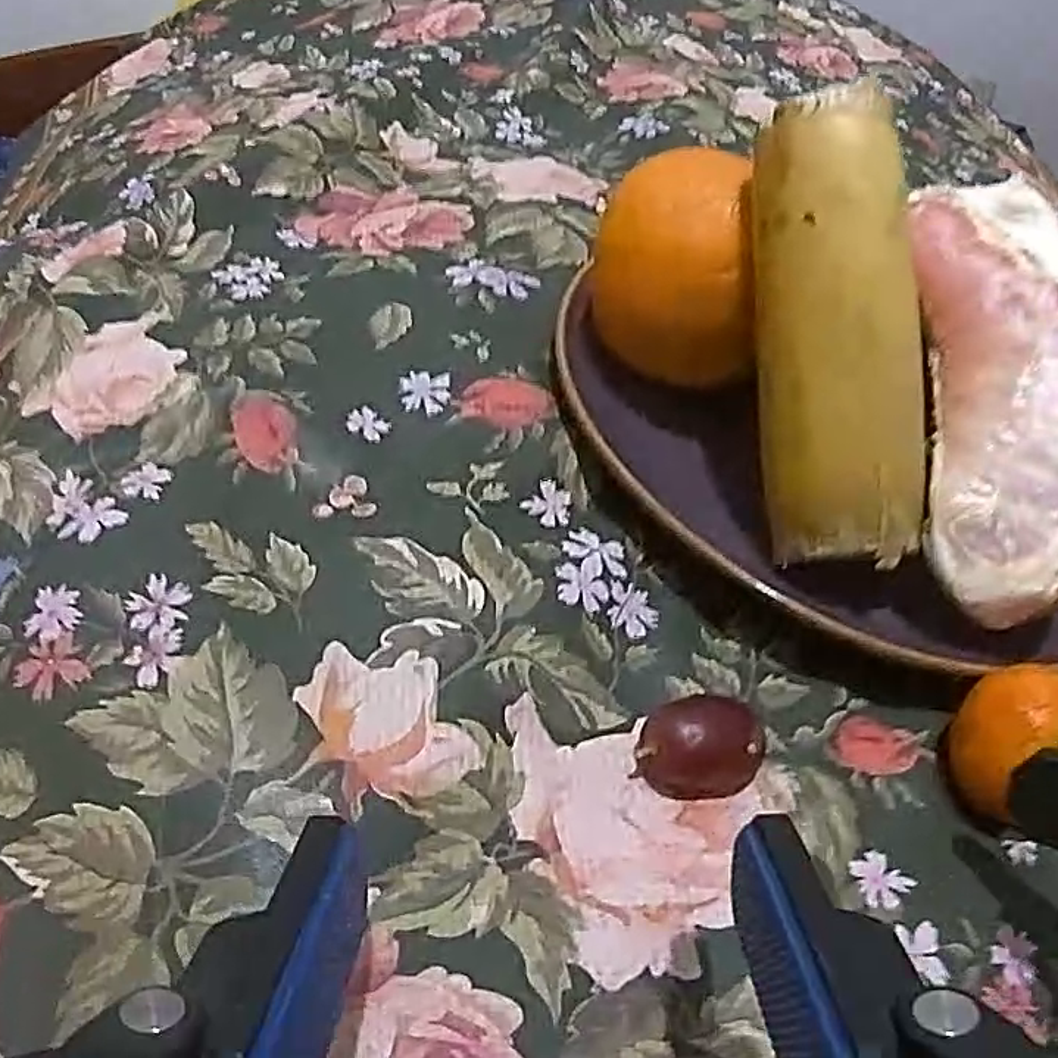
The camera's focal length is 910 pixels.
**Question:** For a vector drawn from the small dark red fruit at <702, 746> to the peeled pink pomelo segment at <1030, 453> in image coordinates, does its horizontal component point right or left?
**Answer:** right

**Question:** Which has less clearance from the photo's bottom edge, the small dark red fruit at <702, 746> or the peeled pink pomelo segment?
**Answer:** the small dark red fruit

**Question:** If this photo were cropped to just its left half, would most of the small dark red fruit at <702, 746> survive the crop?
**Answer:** no

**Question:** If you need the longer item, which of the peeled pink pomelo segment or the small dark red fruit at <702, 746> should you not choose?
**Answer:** the small dark red fruit

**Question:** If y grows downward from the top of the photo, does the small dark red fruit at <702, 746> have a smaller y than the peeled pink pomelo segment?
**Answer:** no

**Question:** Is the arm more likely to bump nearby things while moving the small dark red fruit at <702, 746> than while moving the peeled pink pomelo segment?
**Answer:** no

